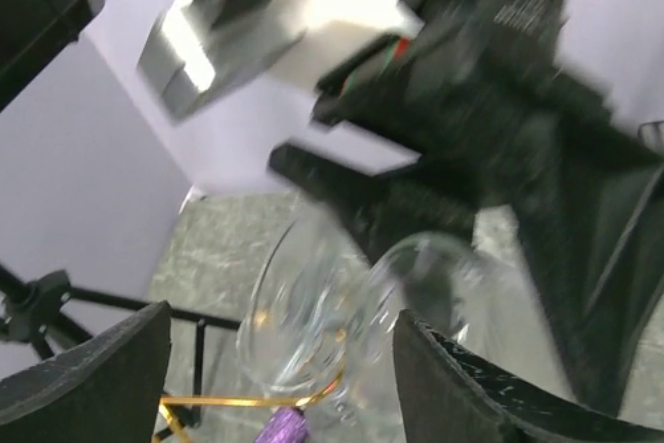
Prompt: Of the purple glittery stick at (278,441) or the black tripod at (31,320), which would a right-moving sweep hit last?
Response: The purple glittery stick.

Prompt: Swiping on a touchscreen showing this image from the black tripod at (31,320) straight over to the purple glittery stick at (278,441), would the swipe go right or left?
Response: Right.

